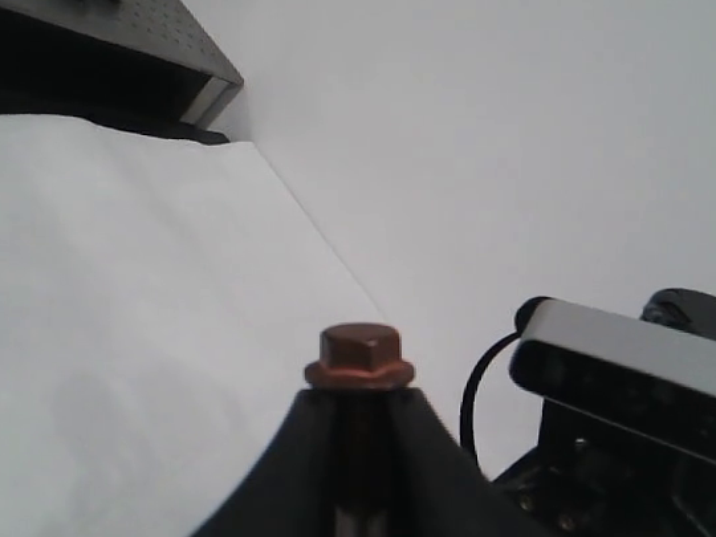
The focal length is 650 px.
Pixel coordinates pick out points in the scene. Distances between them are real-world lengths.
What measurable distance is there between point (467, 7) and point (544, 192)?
0.216 metres

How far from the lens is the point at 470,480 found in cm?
8.4

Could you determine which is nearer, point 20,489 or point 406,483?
point 406,483

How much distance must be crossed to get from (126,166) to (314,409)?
523 millimetres

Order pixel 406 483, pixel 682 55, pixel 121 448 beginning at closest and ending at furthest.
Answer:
pixel 406 483 < pixel 121 448 < pixel 682 55

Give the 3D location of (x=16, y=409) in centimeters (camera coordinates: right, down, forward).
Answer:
(-17.6, 7.2, 33.9)

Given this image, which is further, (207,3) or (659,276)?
(207,3)

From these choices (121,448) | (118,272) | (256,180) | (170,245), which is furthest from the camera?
(256,180)

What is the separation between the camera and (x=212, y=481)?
0.407 meters

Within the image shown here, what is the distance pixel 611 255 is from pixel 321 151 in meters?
0.352

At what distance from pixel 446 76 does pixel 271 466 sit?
687 mm

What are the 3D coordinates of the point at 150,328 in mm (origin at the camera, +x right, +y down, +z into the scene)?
(-145, 42, 457)

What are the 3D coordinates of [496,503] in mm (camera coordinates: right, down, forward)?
(16, 28, 79)

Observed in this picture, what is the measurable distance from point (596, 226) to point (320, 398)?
630 mm

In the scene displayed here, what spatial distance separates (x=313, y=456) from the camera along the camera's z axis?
0.091 meters

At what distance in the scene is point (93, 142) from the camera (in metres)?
0.558

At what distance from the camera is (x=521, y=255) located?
71.7 centimetres

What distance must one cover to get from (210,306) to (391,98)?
0.355m

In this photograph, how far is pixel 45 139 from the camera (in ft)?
1.670

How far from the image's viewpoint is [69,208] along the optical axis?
476 mm

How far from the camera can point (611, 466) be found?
21.3cm

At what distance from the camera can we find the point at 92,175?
1.722ft
